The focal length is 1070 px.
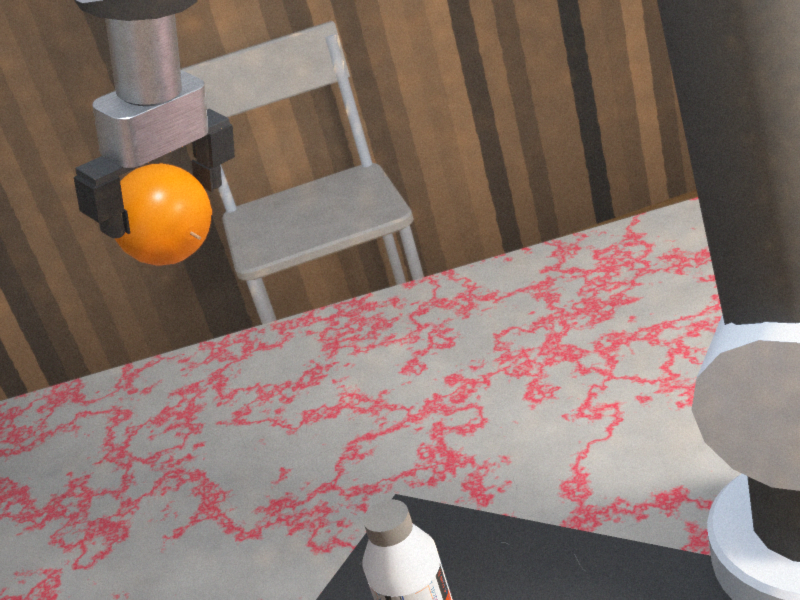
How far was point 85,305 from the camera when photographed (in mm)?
2967

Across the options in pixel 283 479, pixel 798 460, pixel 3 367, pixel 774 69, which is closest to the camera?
pixel 774 69

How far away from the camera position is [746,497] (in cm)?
73.7

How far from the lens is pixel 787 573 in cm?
67.1

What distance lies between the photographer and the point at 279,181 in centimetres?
294.7

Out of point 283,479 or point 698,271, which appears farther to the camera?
point 698,271

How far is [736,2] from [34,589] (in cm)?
72.2

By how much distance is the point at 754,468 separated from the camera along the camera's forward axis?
2.065 ft

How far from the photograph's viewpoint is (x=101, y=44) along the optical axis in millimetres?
2682

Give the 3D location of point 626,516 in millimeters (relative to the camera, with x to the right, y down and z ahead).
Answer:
(169, 162, 801)

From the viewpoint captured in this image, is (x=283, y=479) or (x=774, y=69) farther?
(x=283, y=479)

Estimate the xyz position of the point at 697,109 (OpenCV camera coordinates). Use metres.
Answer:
(0.153, -0.098, 0.551)

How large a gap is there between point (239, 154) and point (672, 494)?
2.241 m

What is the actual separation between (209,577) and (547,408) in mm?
320

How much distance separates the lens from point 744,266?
1.911ft

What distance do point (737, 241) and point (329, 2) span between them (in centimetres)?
234.4

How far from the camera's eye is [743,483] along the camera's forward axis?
749 millimetres
